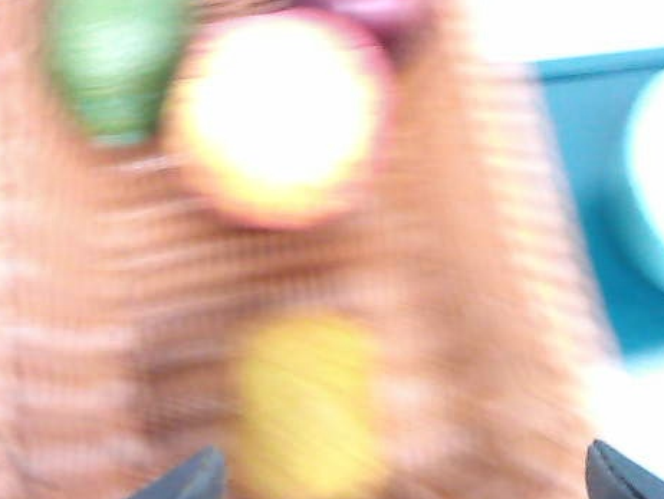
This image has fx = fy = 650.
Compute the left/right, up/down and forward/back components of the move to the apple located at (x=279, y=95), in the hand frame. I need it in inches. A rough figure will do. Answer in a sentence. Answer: Shift 2 inches to the left, 2 inches up and 5 inches forward.
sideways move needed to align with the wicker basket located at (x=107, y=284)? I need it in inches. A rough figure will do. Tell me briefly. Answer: Roughly 5 inches to the left for the wicker basket.
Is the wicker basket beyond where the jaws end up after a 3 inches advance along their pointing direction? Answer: yep
